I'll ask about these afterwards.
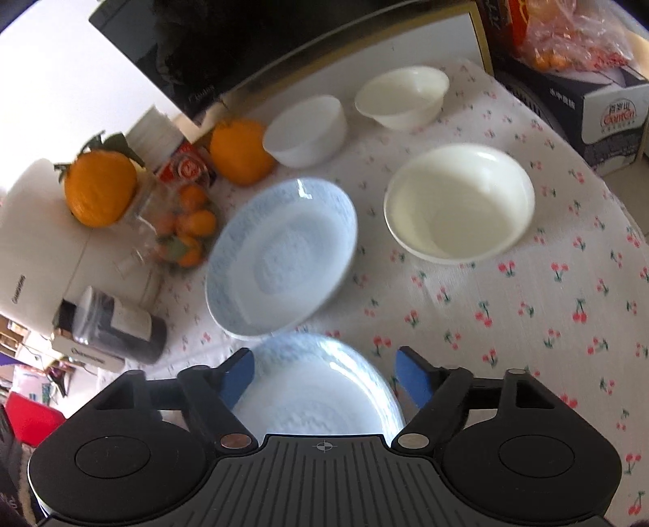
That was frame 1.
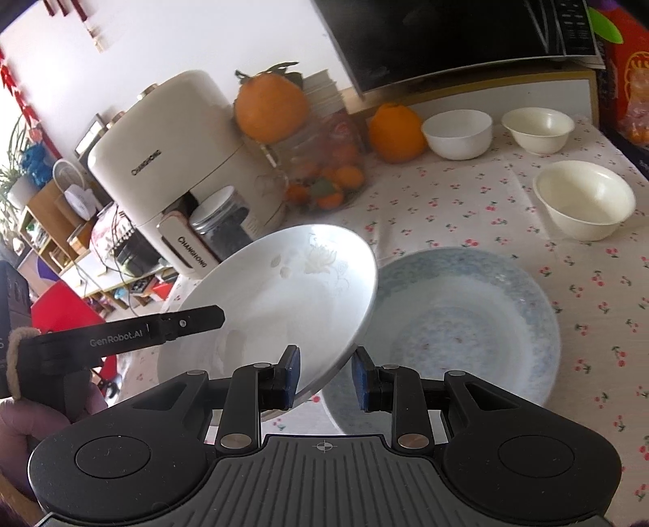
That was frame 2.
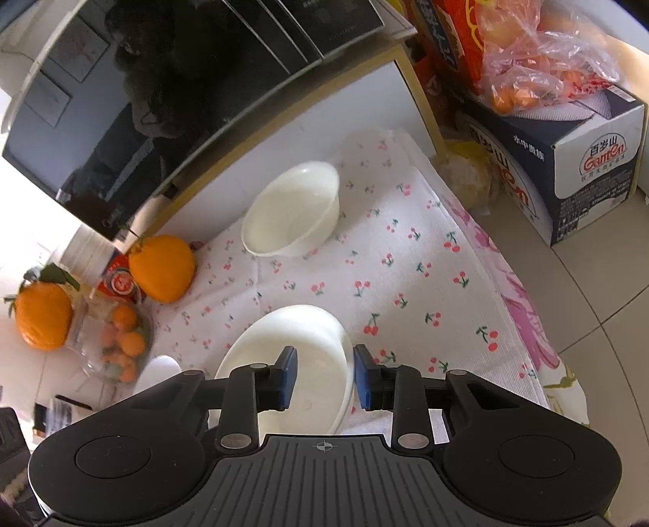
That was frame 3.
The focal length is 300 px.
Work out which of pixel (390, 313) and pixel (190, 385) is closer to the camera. pixel (190, 385)
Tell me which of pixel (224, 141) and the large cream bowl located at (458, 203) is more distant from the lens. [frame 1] pixel (224, 141)
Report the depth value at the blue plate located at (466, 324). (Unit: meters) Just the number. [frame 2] 0.209
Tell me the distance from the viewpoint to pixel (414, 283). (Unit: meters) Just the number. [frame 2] 0.250
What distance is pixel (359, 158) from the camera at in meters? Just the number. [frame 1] 0.321
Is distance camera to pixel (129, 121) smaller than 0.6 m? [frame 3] Yes
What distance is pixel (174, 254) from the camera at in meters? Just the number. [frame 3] 0.360
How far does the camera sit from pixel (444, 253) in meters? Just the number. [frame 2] 0.236
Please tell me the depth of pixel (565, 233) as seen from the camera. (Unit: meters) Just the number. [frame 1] 0.177
